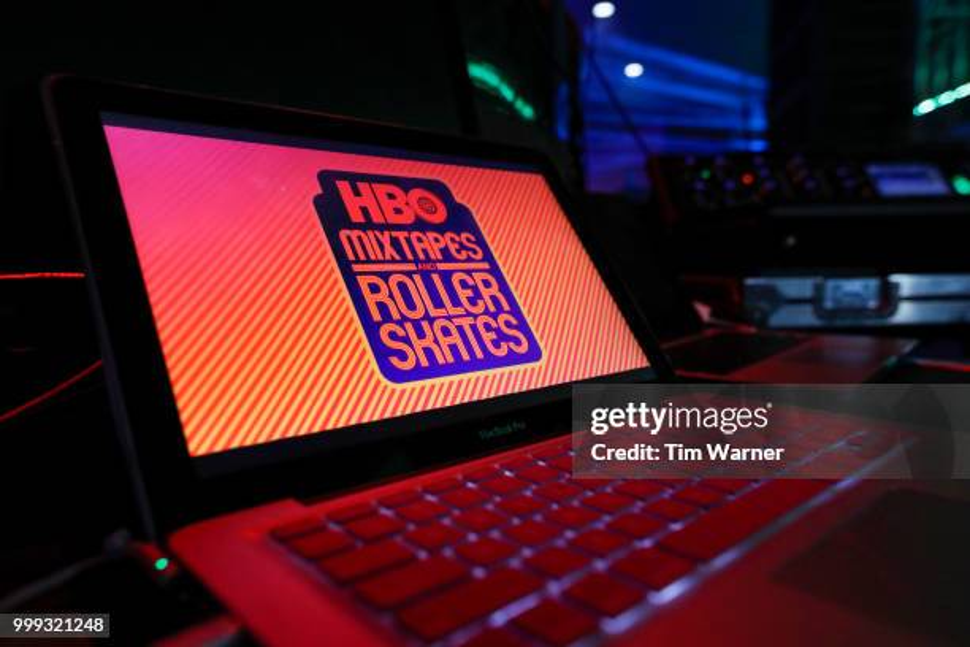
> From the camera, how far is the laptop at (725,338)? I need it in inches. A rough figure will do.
26 inches
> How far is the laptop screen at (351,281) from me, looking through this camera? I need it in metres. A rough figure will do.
0.35 metres
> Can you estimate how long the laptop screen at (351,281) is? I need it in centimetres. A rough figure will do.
25 centimetres
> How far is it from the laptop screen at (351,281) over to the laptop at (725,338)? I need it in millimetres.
417 millimetres
